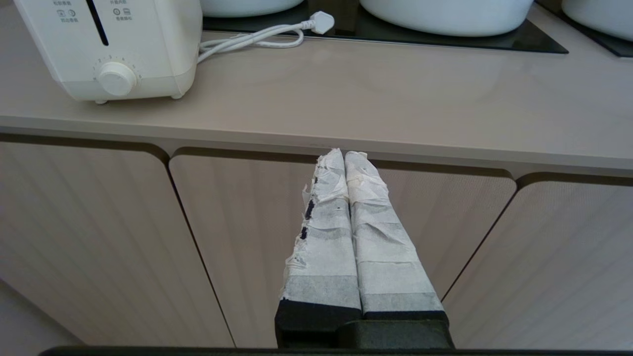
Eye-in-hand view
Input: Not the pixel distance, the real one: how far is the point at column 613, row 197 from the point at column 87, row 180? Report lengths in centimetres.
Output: around 62.8 cm
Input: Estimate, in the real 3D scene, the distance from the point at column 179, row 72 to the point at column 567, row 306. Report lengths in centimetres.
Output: around 69.8 cm
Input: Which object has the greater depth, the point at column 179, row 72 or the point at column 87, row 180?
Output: the point at column 87, row 180
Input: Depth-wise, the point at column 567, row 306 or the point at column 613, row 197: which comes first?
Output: the point at column 613, row 197
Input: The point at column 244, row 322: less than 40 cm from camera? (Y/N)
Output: N
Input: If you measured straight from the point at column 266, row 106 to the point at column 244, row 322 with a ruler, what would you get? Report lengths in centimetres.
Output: around 49.3 cm
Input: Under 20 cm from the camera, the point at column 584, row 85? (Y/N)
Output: N
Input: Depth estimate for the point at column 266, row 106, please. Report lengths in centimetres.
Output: around 37.5 cm
